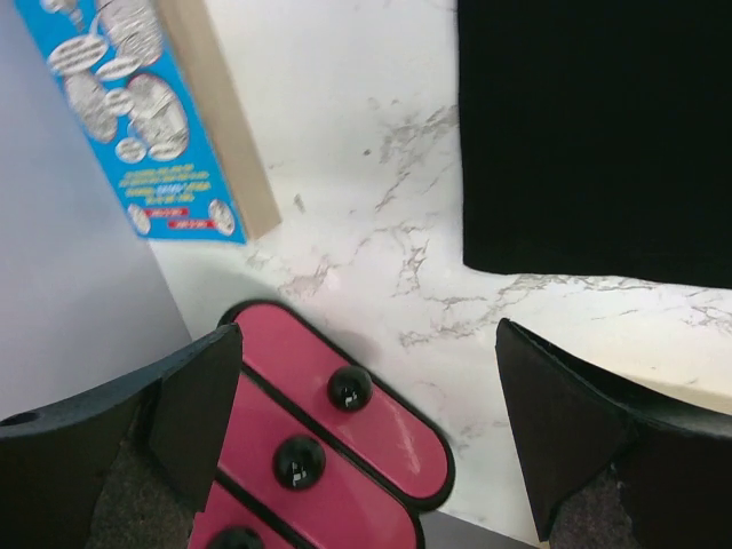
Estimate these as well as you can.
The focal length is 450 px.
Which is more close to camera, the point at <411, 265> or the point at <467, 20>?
the point at <467, 20>
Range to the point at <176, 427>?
0.100 m
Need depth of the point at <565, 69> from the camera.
0.176 m
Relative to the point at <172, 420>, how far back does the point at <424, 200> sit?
0.139 m
